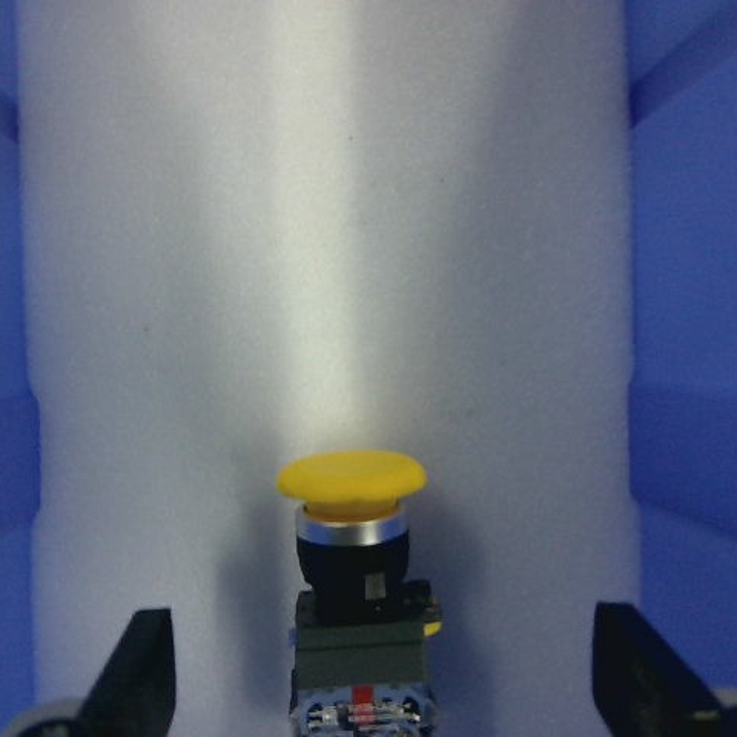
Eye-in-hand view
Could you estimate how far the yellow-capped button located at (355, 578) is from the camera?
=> About 17.4 cm from the camera.
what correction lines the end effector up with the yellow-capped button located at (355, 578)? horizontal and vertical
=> Slide 0.5 cm left and 0.5 cm up.
